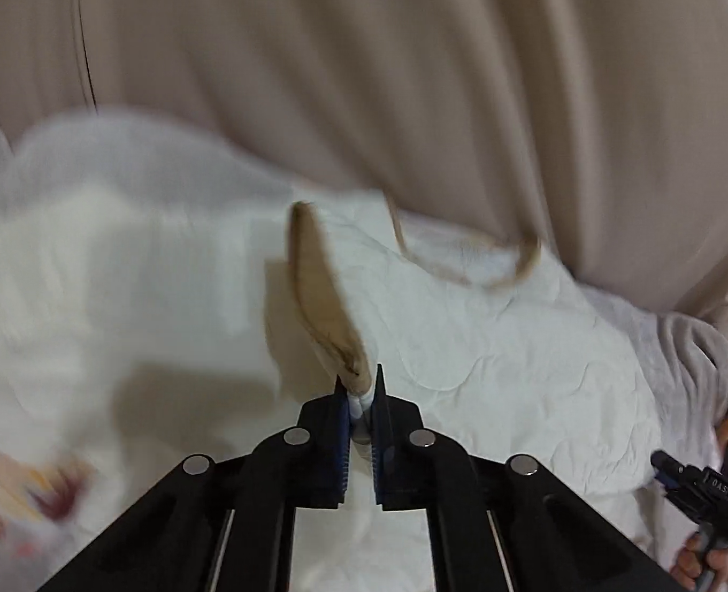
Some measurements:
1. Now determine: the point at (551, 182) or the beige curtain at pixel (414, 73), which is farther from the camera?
point at (551, 182)
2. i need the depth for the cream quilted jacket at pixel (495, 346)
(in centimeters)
25.1
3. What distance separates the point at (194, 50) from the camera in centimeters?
19.4
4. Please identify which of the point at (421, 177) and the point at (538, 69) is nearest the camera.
point at (538, 69)
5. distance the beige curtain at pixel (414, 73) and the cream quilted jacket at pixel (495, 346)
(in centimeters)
23.0
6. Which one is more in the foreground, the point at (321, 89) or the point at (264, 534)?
point at (264, 534)
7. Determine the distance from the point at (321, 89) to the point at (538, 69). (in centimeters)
18.9
